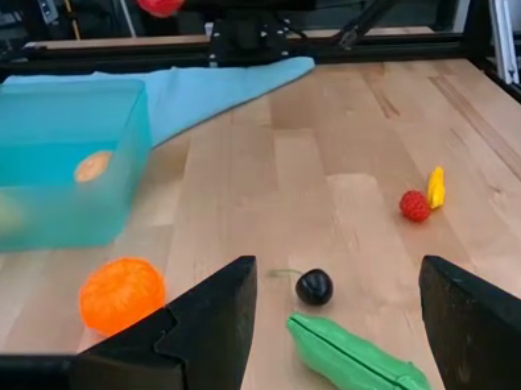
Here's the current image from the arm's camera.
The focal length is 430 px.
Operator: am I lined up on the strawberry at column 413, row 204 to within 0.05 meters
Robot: Nope.
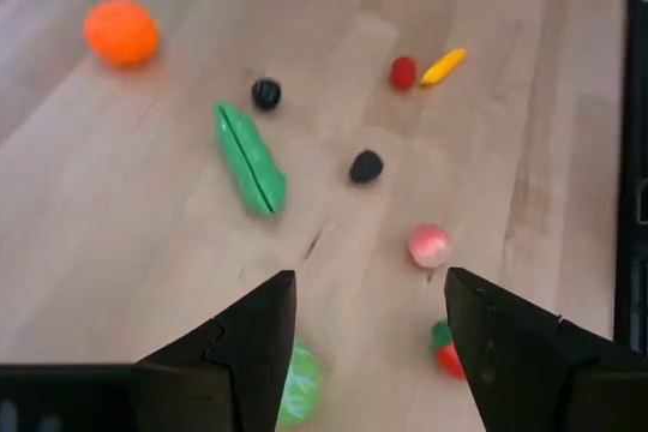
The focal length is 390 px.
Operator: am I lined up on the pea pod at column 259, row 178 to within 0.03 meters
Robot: Nope.
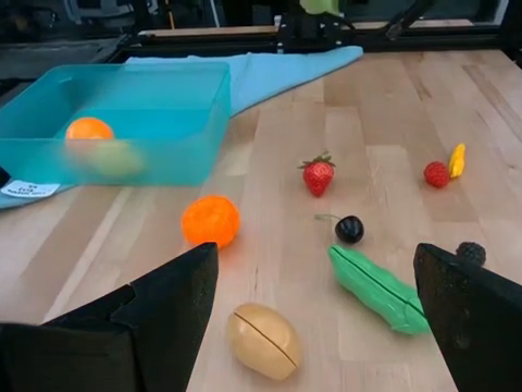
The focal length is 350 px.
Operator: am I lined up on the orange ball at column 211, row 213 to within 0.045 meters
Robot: Nope.
